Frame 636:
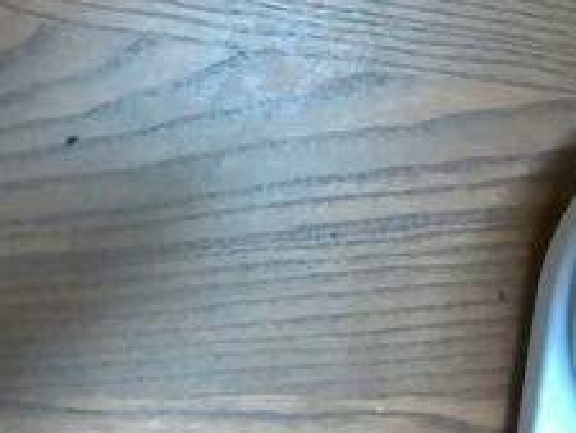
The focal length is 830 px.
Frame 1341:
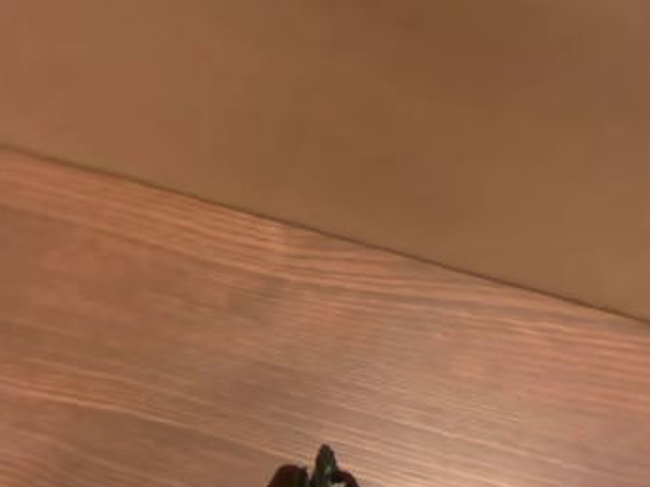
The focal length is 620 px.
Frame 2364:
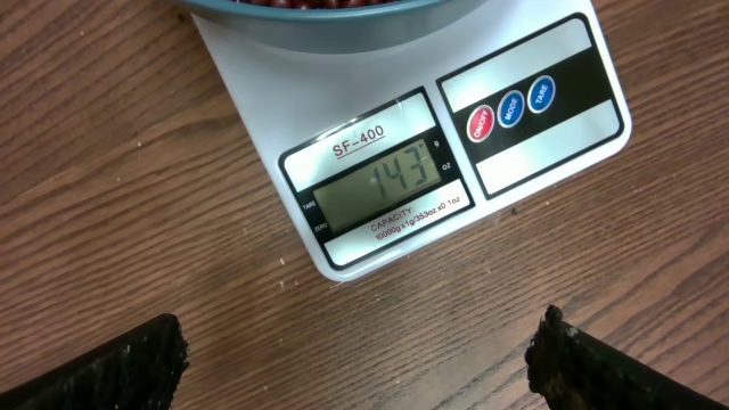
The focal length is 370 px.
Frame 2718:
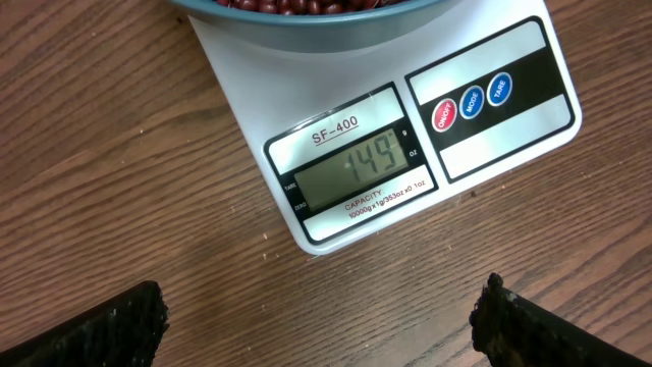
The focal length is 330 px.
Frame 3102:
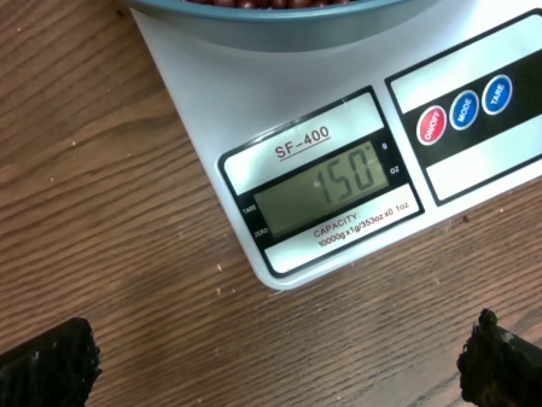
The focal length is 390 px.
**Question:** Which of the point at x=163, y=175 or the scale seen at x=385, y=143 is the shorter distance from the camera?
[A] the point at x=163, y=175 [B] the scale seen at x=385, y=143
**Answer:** B

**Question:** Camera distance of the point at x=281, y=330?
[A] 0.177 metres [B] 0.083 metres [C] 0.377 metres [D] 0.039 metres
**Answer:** A

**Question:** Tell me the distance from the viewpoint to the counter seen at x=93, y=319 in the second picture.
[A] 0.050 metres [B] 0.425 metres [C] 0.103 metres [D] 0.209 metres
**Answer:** B

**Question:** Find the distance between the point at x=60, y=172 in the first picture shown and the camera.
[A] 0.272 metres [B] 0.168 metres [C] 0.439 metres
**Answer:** A

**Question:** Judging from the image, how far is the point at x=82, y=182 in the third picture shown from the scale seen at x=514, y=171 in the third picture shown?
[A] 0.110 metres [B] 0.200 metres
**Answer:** B

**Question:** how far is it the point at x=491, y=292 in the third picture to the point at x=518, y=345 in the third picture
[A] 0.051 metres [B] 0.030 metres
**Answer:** B

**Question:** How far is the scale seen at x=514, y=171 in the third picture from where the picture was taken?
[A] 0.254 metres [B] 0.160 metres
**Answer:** B

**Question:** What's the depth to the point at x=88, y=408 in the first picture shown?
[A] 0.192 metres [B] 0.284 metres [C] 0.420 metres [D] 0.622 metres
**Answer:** B

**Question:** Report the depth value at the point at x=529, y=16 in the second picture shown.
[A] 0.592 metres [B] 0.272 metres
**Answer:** B

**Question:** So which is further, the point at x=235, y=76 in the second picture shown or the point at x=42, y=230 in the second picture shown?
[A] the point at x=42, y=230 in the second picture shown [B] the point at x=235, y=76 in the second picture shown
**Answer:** A

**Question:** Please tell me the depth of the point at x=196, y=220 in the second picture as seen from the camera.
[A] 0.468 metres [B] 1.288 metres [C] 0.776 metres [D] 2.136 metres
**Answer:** A

